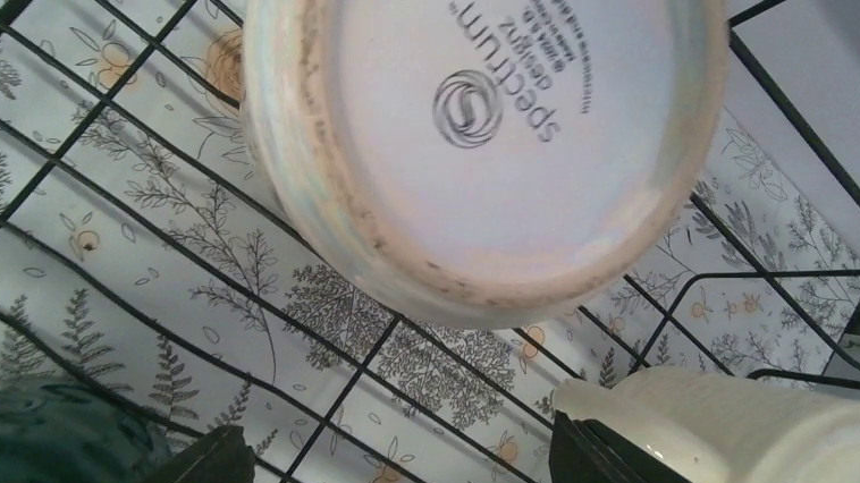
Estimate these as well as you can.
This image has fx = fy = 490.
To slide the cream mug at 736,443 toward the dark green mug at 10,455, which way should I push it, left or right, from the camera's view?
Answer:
left
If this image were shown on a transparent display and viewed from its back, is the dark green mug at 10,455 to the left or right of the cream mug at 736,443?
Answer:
right
